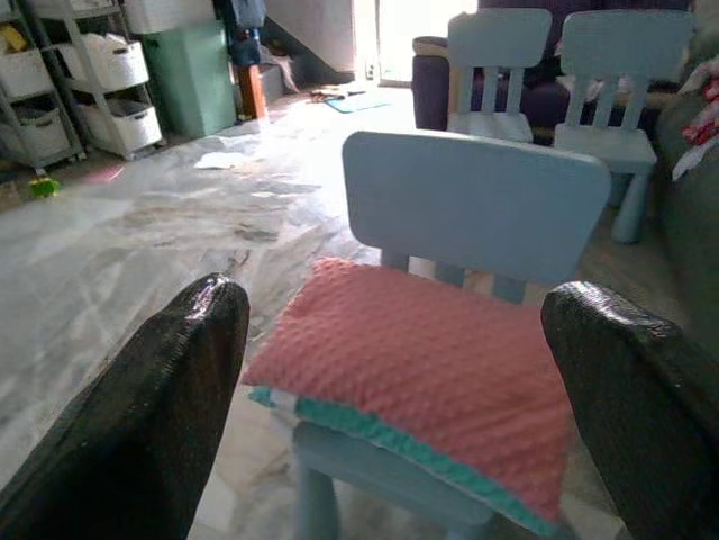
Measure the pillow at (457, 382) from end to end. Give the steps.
Physical size: about 41.2 cm
Edge pixels: (288, 304), (566, 433)
Size in the image = sqrt((566 - 288)^2 + (433 - 304)^2) = 306 px
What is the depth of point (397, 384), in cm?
55.0
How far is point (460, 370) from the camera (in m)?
0.541
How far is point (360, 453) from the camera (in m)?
0.646
